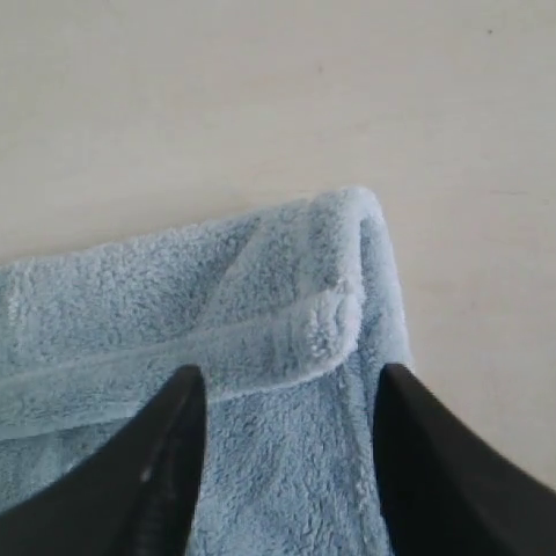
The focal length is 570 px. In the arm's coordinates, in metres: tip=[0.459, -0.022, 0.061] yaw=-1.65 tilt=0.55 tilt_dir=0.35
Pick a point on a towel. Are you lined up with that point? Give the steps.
Towel: pixel (49, 348)
Going straight down, the gripper lands at: (338, 381)
Gap right in the picture ≈ -0.099 m
Gap up in the picture ≈ 0.008 m
Picture right, in the arm's axes = (cos(yaw), sin(yaw)) = (cos(-1.65), sin(-1.65)) = (-0.079, -0.997)
Picture up, in the arm's axes = (-sin(yaw), cos(yaw)) = (0.997, -0.079)
Move = gap right × picture right + gap up × picture up = -0.099 × (-0.079, -0.997) + 0.008 × (0.997, -0.079) = (0.016, 0.098) m
Target = tip + move = (0.459, -0.022) + (0.016, 0.098) = (0.475, 0.076) m
Length of the move = √(0.016² + 0.098²) = 0.099 m
Lined up (within 0.02 m)? 0.099 ≥ 0.02, so no
